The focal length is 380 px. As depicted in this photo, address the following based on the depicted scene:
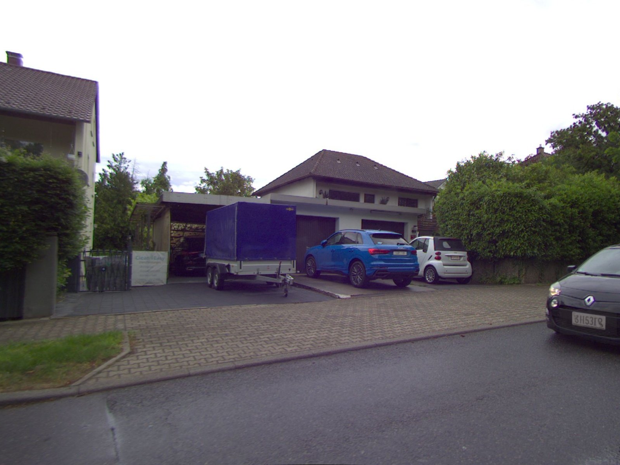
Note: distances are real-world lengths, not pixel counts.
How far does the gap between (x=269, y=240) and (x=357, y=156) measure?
24.0m

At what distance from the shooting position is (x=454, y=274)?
12645mm

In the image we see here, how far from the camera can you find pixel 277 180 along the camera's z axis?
3004 cm

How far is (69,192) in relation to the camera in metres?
6.65

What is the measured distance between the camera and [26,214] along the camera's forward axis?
627 centimetres

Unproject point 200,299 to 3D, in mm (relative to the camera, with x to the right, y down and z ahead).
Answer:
(-2275, 1342, 7975)

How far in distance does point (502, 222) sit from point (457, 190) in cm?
221

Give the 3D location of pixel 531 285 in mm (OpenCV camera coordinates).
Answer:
(6464, 1480, 10975)

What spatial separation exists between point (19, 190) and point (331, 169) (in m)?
21.4

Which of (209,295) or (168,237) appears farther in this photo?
(168,237)

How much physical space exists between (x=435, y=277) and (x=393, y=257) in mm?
2903

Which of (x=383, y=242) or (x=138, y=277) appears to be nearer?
(x=383, y=242)

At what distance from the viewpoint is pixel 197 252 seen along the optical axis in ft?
43.9

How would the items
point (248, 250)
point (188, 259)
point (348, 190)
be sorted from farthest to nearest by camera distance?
point (348, 190) → point (188, 259) → point (248, 250)

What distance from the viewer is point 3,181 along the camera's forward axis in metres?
6.06

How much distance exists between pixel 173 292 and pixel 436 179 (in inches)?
1840

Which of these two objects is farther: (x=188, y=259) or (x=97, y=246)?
(x=188, y=259)

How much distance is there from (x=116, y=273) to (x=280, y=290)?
4.72 meters

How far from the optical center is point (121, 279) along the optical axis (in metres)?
10.6

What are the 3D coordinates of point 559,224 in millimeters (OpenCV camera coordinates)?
(8319, -265, 12518)

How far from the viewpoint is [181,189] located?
11829mm

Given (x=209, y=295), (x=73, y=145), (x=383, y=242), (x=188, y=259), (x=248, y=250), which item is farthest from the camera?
(x=73, y=145)

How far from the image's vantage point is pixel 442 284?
10.8 m
